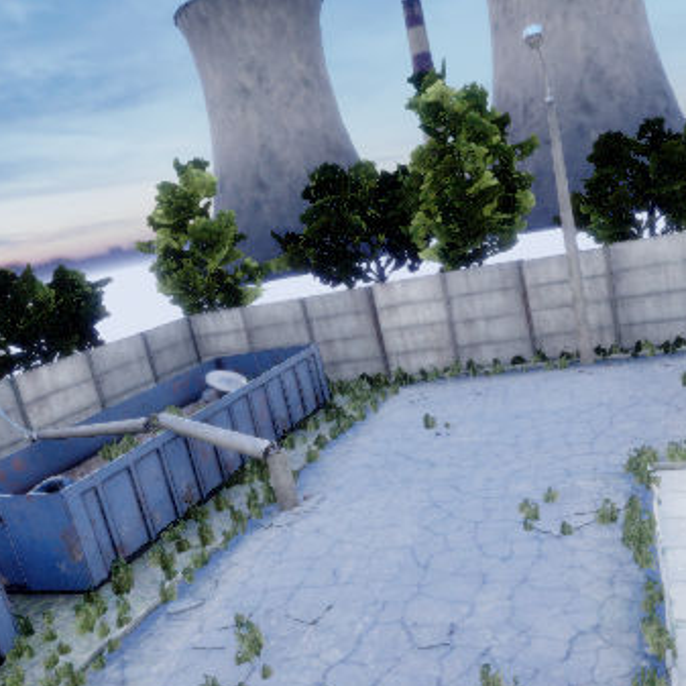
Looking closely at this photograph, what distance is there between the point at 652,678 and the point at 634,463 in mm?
6190

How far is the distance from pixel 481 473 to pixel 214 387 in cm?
1084

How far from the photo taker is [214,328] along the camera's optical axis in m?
28.3

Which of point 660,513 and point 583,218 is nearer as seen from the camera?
point 660,513

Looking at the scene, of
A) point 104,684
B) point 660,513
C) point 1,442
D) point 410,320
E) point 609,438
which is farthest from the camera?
point 410,320

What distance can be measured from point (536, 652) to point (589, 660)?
72 centimetres

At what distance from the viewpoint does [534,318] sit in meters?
22.8

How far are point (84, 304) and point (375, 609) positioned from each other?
19746 millimetres

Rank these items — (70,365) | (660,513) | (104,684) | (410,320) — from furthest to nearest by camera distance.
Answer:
1. (410,320)
2. (70,365)
3. (660,513)
4. (104,684)

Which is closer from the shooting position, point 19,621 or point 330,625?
point 330,625

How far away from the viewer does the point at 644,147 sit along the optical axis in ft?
78.2

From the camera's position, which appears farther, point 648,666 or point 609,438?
point 609,438

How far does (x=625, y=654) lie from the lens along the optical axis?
26.9 feet

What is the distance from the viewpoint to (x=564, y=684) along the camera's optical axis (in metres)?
7.90

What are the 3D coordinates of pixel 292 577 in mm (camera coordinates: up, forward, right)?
(-4434, 12360, -907)

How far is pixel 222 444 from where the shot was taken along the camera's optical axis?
15.5 m

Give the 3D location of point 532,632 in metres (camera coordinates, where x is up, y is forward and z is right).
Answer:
(-4.18, 9.12, 2.76)

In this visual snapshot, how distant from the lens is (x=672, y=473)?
1264 centimetres

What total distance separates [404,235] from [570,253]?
10241 mm

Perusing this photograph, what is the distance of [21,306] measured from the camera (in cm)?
2640

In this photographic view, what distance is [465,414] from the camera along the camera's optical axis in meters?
19.3

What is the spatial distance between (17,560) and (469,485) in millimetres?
9694

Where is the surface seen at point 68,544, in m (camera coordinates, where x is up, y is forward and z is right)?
(-4.00, 13.37, -5.36)
